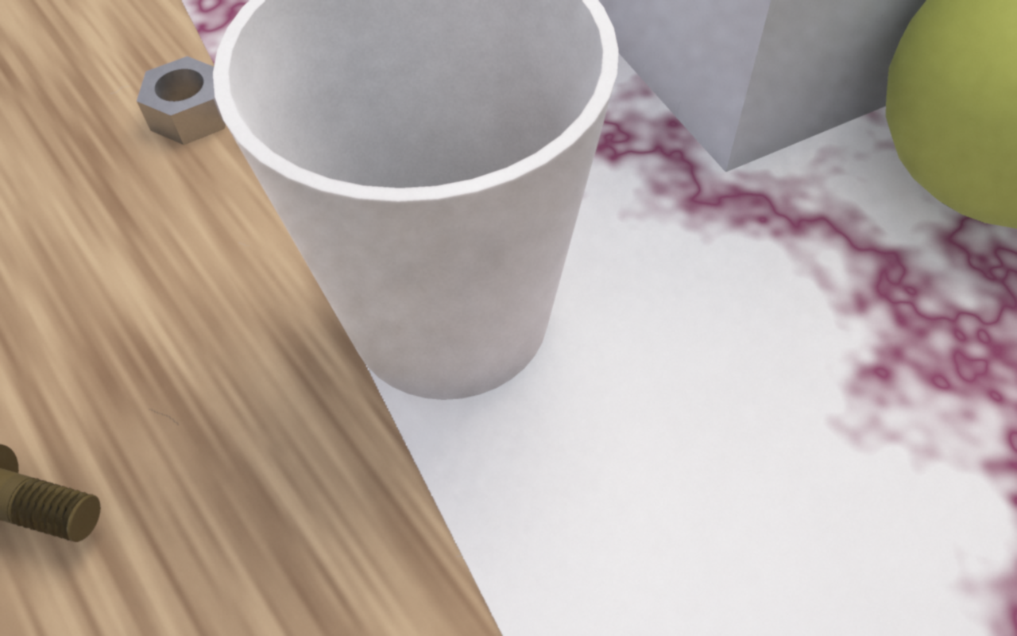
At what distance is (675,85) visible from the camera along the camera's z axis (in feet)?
0.969

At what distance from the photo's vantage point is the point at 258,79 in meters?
0.194

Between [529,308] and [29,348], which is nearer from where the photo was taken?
[529,308]

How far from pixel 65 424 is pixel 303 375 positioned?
6.5 centimetres

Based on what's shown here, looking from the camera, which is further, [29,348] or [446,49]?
[29,348]

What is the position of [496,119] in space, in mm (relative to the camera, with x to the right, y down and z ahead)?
(-3, -52, 234)

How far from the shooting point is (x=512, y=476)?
0.751ft

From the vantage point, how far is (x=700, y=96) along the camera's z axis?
0.933 ft

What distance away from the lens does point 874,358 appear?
9.74 inches

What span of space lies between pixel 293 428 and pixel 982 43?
20.6 centimetres

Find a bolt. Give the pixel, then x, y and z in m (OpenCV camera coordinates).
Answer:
(44,503), at (-0.110, 0.044, 0.210)

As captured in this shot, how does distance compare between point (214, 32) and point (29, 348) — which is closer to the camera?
point (29, 348)

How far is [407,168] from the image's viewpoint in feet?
0.814

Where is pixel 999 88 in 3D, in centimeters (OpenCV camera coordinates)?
(12.5, -5.8, 22.5)

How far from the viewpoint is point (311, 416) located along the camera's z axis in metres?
0.241

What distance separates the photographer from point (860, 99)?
0.294 metres

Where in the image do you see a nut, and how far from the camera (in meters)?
(183, 114), 0.292 meters

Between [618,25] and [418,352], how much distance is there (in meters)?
0.162

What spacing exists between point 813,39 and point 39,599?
0.833ft
